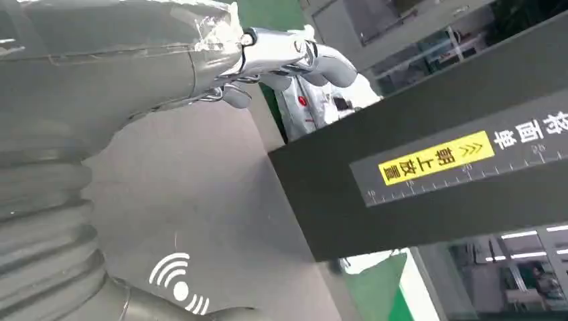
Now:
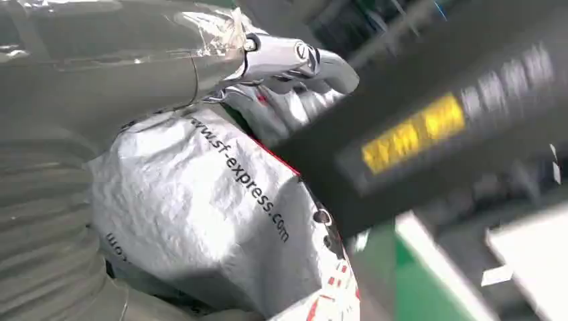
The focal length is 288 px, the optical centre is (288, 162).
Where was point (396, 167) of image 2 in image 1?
[410, 185]
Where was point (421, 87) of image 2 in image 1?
[454, 104]
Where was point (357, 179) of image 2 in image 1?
[367, 189]
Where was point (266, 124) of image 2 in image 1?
[299, 124]
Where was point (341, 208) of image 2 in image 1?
[344, 217]
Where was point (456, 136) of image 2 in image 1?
[482, 165]
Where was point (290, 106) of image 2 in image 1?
[326, 113]
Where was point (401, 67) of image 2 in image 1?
[438, 80]
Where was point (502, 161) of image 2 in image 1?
[530, 207]
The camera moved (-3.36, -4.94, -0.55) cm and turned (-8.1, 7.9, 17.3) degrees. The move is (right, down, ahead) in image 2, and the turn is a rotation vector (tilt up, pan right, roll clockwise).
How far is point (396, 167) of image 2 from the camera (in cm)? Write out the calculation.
Match in image 1: (410, 185)
Lens distortion: small
Corrected for the turn = (410, 185) rotated by (8.1, -7.9, -17.3) degrees = (362, 115)
Shift in y = 115 − 167 = -52 px
Pixels from centre = 115 − 162 = -47 px
Depth = (focal length × move down − pixels from centre × move ahead) / shift = (288 × (-4.94) − (-47) × (-0.55)) / (-52) = (-1422.72 − 25.85) / (-52) = -1448.57 / (-52) = 27.9 cm
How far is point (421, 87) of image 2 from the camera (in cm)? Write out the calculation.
Match in image 1: (454, 104)
Lens distortion: small
Corrected for the turn = (454, 104) rotated by (8.1, -7.9, -17.3) degrees = (382, 25)
Shift in y = 25 − 87 = -62 px
Pixels from centre = 25 − 162 = -137 px
Depth = (focal length × move down − pixels from centre × move ahead) / shift = (288 × (-4.94) − (-137) × (-0.55)) / (-62) = (-1422.72 − 75.35) / (-62) = -1498.07 / (-62) = 24.2 cm
